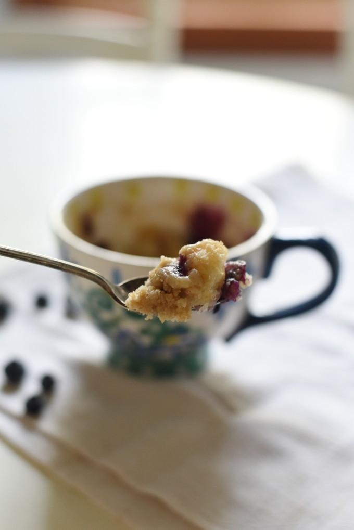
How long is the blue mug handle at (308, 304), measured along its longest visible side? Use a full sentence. The length of the blue mug handle at (308, 304) is about 65 mm.
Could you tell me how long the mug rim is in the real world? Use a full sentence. Measured along its longest side, the mug rim is about 104 mm.
